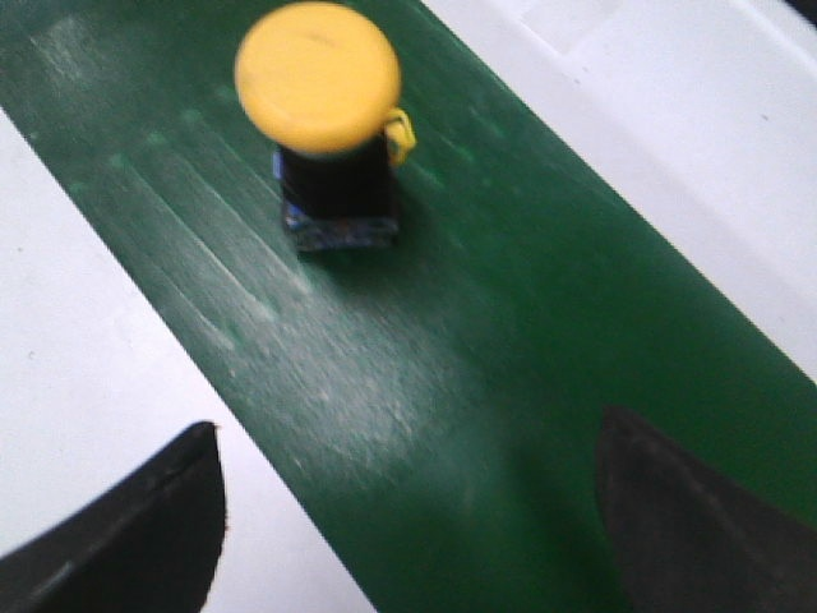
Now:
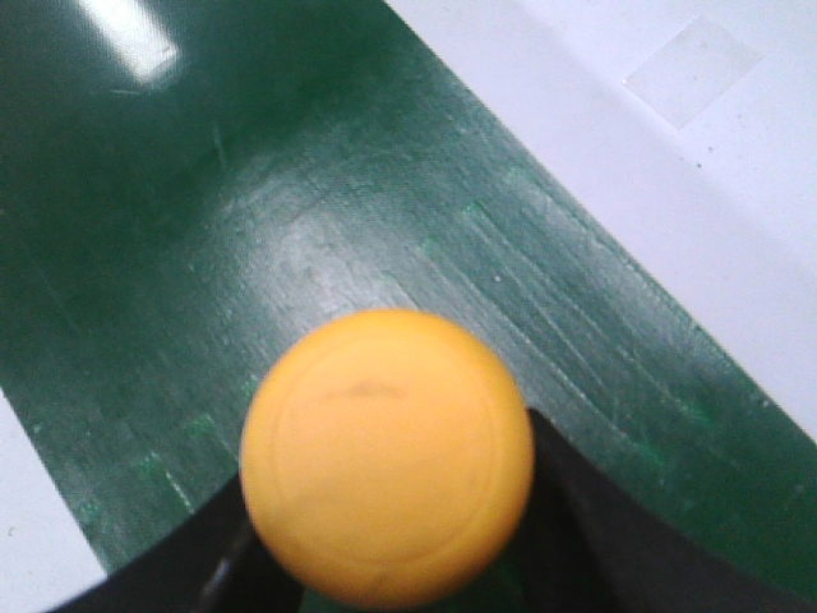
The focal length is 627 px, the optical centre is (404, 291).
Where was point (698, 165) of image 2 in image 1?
[577, 81]
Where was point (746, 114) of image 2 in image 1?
[610, 45]
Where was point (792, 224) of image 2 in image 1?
[642, 124]
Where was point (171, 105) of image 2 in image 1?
out of view
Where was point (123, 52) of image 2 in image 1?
out of view
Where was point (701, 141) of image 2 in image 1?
[578, 63]
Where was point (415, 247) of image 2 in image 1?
hidden
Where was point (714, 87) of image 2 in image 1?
[587, 25]
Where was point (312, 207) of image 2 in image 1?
hidden
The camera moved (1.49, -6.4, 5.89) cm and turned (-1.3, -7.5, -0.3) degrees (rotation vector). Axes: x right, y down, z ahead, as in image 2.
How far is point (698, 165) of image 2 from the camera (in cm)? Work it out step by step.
Same point in image 1: (577, 81)
Lens distortion: small
Corrected for the turn = (577, 81) rotated by (1.3, 7.5, 0.3) degrees = (672, 56)
Parallax in y = 56 - 165 = -109 px
Pixels from centre = 56 - 291 = -235 px
Depth = (focal length * move down - pixels from centre * move ahead) / parallax = (627 * (-6.4) - (-235) * 5.89) / (-109) = (-4012.8 - (-1384.15)) / (-109) = -2628.65 / (-109) = 24.1 cm
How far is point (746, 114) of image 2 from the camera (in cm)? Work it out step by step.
Same point in image 1: (610, 45)
Lens distortion: small
Corrected for the turn = (610, 45) rotated by (1.3, 7.5, 0.3) degrees = (710, 16)
Parallax in y = 16 - 114 = -98 px
Pixels from centre = 16 - 291 = -275 px
Depth = (focal length * move down - pixels from centre * move ahead) / parallax = (627 * (-6.4) - (-275) * 5.89) / (-98) = (-4012.8 - (-1619.75)) / (-98) = -2393.05 / (-98) = 24.4 cm
